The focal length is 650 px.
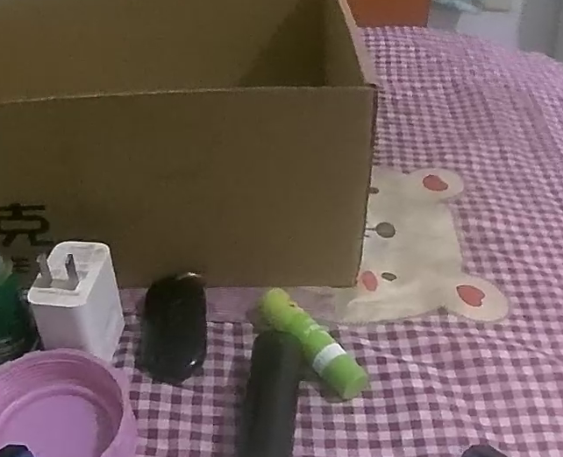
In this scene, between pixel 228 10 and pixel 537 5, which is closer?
pixel 228 10

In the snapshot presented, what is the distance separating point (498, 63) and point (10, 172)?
447 mm

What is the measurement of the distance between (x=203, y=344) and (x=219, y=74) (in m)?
0.251

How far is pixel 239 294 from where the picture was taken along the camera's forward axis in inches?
12.80

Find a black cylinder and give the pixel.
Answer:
(269,417)

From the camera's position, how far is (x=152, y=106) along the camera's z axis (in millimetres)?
266

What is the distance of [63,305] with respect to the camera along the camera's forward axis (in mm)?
255

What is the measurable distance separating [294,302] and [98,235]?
10.1 centimetres

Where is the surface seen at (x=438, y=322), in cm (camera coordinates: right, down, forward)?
(7.6, 4.5, 30.8)

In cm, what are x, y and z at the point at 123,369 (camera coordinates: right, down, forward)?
(-7.1, 6.2, 28.3)

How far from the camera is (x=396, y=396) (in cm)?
27.2

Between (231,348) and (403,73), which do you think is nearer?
(231,348)

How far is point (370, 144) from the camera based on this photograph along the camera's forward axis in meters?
0.281

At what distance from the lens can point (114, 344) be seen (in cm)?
29.3

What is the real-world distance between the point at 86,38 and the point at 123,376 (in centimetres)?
29.6

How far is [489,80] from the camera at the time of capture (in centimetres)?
53.8

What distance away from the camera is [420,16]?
2.546 ft

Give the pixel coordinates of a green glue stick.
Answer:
(313, 342)

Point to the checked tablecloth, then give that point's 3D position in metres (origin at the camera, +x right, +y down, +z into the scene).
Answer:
(519,312), at (0.121, 0.041, 0.317)

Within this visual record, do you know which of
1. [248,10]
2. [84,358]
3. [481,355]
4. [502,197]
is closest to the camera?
[84,358]
